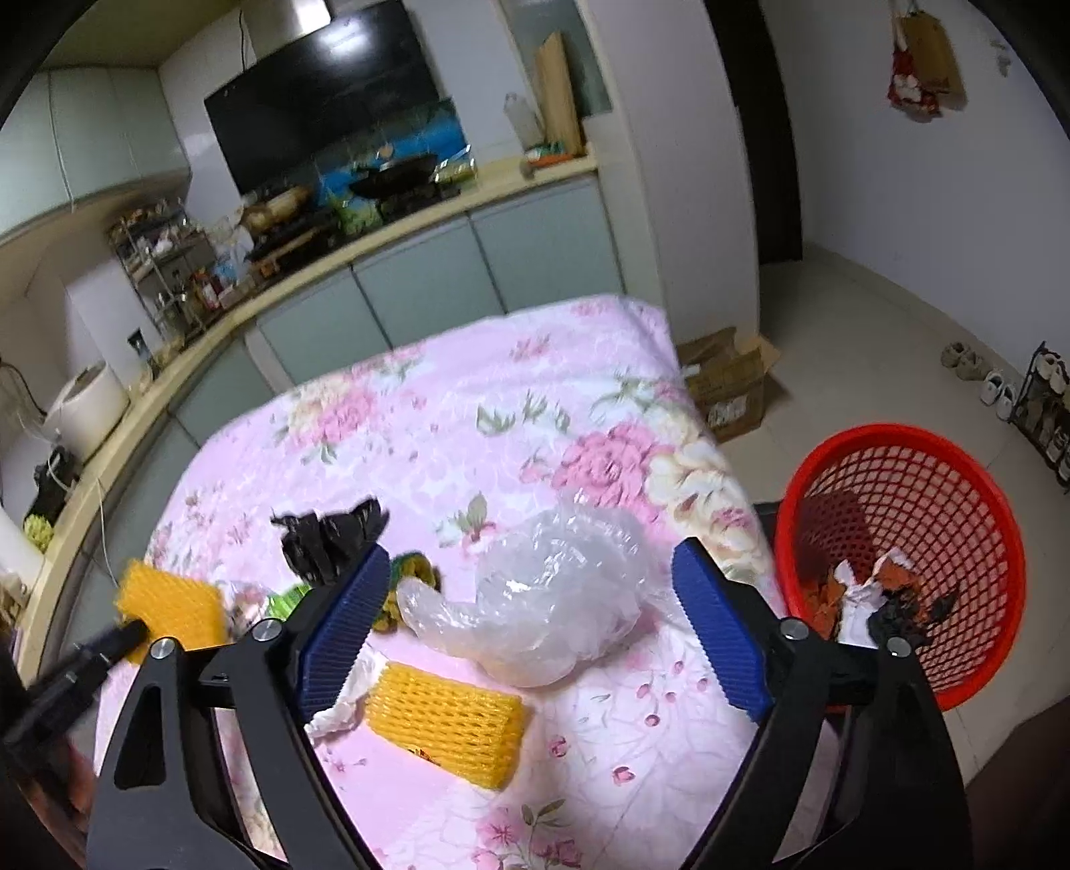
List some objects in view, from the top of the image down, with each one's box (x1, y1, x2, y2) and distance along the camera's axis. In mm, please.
- black wok: [350, 154, 439, 201], 1055 mm
- cardboard box: [677, 327, 780, 442], 977 mm
- clear plastic bag: [397, 503, 679, 687], 132 mm
- white crumpled tissue: [833, 547, 914, 648], 258 mm
- white crumpled tissue: [305, 644, 389, 741], 200 mm

